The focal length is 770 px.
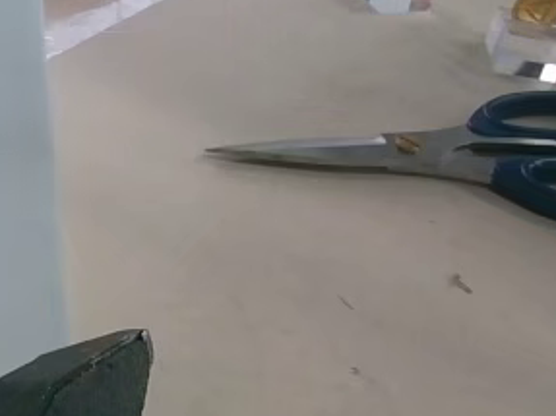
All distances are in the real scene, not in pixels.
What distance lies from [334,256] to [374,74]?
0.391 ft

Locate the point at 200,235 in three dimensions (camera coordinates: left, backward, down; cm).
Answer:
(2.1, -21.6, 0.8)

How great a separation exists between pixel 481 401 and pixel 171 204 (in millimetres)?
104

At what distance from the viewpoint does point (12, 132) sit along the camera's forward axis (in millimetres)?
135

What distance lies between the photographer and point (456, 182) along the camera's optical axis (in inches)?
10.17

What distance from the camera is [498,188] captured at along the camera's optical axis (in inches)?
10.09

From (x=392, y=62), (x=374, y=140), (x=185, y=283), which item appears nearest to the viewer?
(x=185, y=283)

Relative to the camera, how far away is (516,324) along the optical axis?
205 millimetres

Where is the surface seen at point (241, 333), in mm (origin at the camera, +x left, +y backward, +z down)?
(9, -187, 31)

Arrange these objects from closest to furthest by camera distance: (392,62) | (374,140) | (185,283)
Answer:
(185,283)
(374,140)
(392,62)

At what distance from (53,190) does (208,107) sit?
5.20 inches

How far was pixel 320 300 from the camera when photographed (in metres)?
0.201

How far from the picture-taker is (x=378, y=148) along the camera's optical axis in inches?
10.28

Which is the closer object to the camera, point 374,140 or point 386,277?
point 386,277

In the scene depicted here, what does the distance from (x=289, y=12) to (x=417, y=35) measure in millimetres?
57

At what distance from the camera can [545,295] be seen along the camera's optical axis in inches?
8.56

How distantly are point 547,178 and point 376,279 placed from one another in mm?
92

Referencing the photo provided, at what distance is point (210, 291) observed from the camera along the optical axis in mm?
198

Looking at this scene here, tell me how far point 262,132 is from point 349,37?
0.306 feet

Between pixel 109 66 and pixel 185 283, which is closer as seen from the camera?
pixel 185 283

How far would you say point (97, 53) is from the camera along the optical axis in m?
0.289

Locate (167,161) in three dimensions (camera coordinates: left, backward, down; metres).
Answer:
(0.033, -0.243, -0.014)
